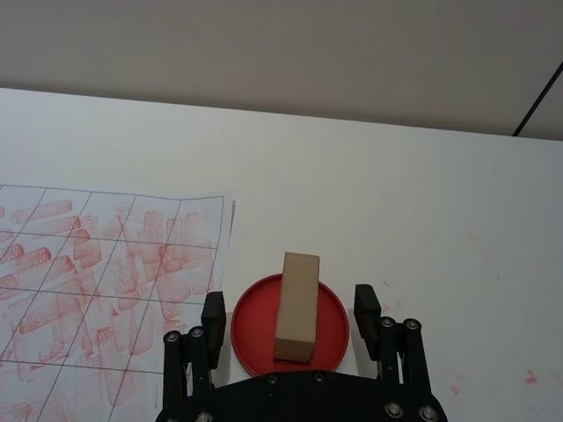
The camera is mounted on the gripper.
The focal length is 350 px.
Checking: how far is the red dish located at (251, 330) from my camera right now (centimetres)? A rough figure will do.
It's about 19 centimetres away.

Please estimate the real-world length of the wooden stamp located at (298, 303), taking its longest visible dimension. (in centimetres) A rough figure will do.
About 5 centimetres, I think.

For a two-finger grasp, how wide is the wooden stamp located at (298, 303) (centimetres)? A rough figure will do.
Looks like 2 centimetres.

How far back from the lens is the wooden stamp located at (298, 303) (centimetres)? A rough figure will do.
I'd estimate 17 centimetres.

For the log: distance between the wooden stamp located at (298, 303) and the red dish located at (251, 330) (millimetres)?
About 39 millimetres.

